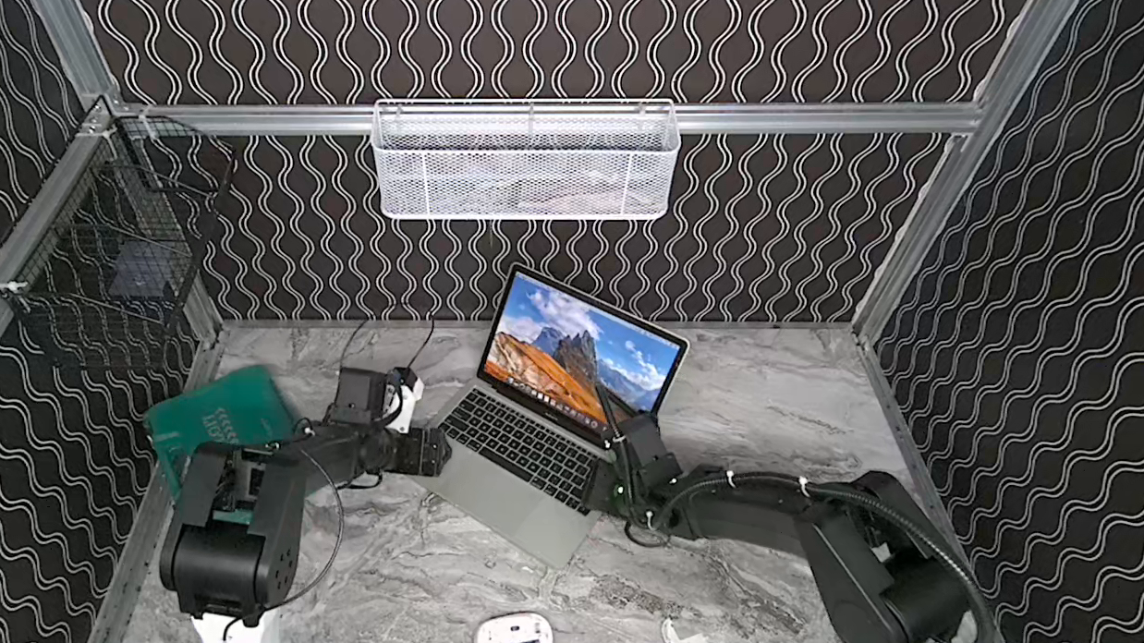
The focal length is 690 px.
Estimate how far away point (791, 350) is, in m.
1.203
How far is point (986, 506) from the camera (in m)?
0.948
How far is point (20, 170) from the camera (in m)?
0.783
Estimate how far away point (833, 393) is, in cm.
114.1
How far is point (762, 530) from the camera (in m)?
0.606
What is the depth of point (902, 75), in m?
0.927
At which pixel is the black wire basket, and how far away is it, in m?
(119, 248), 0.990 m
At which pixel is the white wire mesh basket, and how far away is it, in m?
(502, 159), 1.042 m
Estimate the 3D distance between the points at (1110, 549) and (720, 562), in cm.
41.9
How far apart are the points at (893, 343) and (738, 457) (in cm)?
39.5
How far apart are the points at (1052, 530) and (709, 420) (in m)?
0.447
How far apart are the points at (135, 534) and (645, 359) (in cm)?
79.8
